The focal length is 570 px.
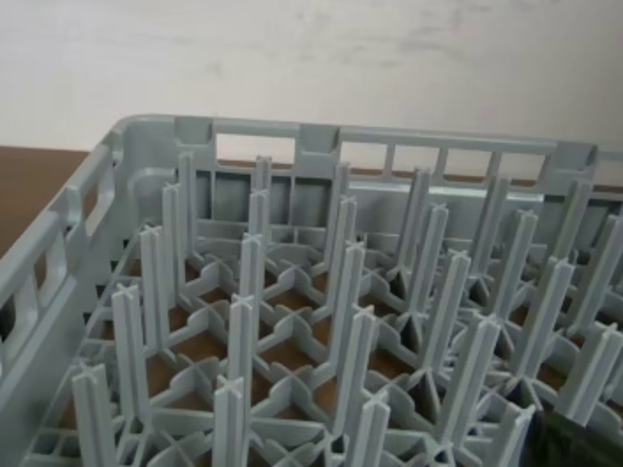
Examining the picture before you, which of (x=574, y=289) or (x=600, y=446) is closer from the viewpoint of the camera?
(x=600, y=446)

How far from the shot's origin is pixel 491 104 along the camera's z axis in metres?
0.61

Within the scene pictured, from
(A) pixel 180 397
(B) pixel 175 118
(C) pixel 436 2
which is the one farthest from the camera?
(C) pixel 436 2

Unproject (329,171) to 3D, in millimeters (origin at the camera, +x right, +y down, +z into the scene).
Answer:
(12, -48, 449)

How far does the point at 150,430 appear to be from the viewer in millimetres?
278

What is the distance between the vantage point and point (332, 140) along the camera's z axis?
438mm

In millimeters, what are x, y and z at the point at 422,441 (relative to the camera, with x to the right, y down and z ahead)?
(54, 103, 293)

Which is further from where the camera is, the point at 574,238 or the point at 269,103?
the point at 269,103

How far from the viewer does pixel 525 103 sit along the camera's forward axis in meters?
0.61

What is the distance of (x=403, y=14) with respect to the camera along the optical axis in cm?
56.0

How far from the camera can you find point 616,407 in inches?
13.65

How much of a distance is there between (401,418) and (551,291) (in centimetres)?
11.4

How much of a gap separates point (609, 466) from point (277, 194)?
392 millimetres

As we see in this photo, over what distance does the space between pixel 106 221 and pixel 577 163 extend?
34.6 centimetres

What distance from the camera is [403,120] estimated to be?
2.008 feet

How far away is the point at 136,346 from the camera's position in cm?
27.1

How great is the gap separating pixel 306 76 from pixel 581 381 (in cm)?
39.5

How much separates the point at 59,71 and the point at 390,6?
34.2 cm

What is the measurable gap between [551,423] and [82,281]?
296 millimetres

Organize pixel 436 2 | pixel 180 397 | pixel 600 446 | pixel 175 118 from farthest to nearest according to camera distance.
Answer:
pixel 436 2 → pixel 175 118 → pixel 180 397 → pixel 600 446

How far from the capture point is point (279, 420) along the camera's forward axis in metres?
0.29

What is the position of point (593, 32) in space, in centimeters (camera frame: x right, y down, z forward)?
(26.9, -19.4, 58.0)

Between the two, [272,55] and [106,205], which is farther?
[272,55]
